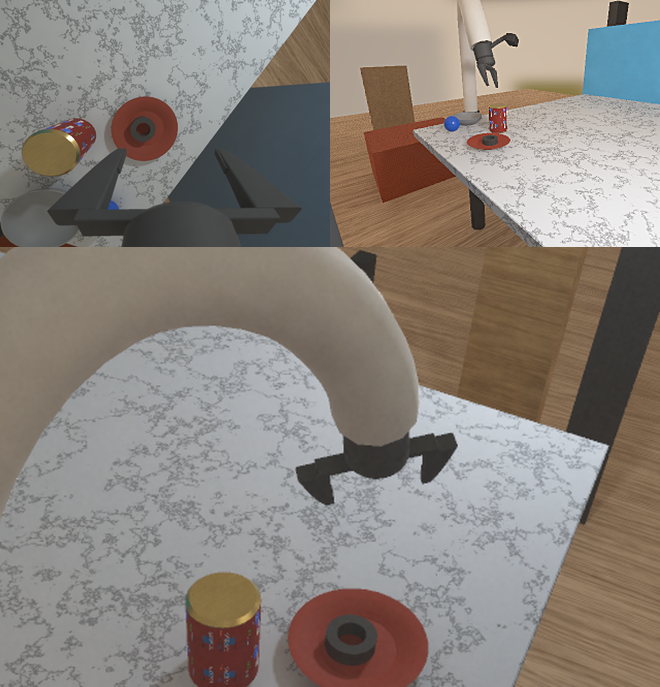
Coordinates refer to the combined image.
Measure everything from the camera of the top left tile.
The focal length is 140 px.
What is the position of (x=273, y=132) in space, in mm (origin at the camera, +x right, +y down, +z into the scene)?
(486, 40, 624)

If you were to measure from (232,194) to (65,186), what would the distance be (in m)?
0.62

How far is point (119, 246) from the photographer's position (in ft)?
1.26

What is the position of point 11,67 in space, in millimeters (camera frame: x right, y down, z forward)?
(-285, -104, 258)

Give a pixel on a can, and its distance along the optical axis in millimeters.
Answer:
(58,147), 201 millimeters

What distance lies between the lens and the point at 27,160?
0.640 feet

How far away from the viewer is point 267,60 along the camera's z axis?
0.38 meters

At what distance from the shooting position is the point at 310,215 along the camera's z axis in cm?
39.3

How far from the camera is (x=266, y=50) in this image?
14.69 inches

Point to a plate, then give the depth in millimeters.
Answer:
(160, 120), 338 millimeters

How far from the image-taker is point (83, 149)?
0.23 meters

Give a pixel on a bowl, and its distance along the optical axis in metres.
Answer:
(35, 220), 0.312 metres

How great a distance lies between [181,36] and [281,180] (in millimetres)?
580

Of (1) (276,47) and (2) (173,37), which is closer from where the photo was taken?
(2) (173,37)

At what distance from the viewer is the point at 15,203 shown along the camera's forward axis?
0.28 m

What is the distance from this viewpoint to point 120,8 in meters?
0.28

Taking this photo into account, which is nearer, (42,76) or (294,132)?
(42,76)

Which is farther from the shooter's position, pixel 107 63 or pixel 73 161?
pixel 107 63

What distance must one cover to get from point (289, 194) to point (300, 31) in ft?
5.12

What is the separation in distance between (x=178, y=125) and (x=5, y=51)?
1.201 feet
